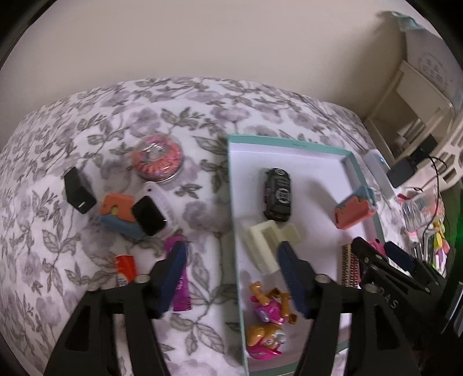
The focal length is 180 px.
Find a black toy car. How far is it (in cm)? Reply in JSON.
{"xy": [277, 194], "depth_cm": 19.8}
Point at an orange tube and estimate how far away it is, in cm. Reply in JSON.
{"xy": [125, 267], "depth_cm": 14.8}
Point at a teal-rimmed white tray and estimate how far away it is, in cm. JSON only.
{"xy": [354, 162], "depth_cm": 25.9}
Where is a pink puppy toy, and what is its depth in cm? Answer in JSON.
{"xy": [268, 321], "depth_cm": 13.9}
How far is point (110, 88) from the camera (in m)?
0.32
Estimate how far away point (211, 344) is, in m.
0.14
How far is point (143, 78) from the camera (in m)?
0.34
